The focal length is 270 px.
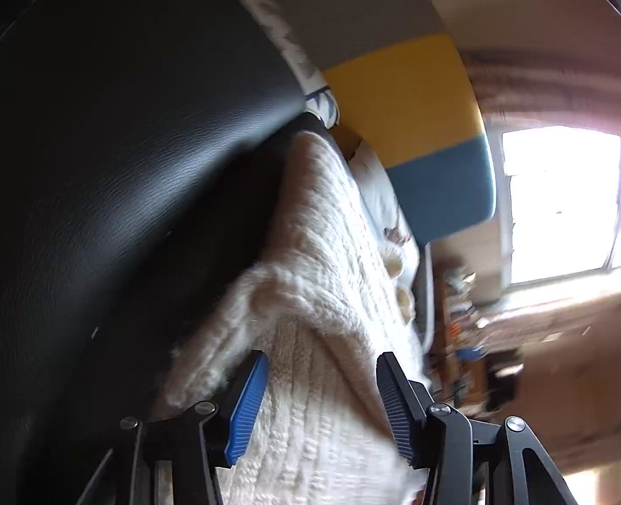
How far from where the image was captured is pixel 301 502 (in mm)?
96

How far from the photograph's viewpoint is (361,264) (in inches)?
7.21

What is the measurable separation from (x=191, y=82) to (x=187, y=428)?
0.605 ft

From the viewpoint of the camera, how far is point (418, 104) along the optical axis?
2.292 feet

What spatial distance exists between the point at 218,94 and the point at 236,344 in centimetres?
16.4

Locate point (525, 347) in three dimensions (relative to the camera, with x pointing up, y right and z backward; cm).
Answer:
(-77.4, 190.5, -168.6)

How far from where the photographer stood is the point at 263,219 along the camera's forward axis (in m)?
0.173

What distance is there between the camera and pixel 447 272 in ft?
4.388

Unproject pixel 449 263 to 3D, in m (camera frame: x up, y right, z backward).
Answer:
(-0.044, 0.793, -1.392)

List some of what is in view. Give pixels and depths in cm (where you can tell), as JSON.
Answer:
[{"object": "cluttered wooden floor", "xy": [538, 350], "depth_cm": 165.8}, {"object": "bright window", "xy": [573, 202]}, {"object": "cream cable-knit sweater", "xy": [321, 285]}]

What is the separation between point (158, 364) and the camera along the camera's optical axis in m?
0.089

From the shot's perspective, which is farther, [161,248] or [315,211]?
[315,211]

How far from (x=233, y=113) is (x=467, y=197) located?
96.4 centimetres

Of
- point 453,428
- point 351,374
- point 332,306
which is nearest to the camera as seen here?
point 453,428

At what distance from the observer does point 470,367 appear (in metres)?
1.809

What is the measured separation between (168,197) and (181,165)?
0.021 metres

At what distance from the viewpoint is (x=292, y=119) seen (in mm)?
247

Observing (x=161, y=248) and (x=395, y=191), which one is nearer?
(x=161, y=248)
